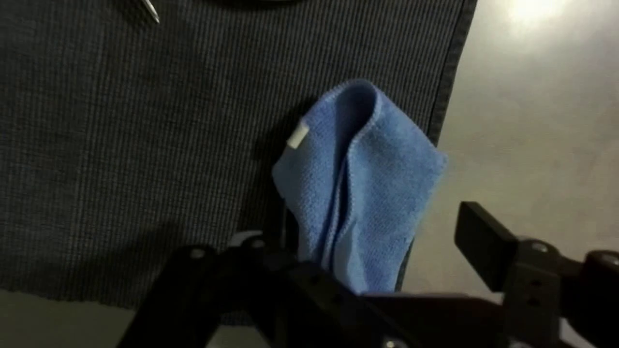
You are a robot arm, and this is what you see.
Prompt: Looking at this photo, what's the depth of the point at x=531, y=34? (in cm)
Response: 22.7 cm.

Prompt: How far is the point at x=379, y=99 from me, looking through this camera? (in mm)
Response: 182 mm.

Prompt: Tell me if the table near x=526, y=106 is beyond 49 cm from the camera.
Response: No.

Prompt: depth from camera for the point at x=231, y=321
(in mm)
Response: 234 mm.

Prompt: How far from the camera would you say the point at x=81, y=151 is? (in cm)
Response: 20.4 cm.

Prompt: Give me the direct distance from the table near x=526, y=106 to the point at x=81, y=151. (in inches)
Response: 11.0 in.

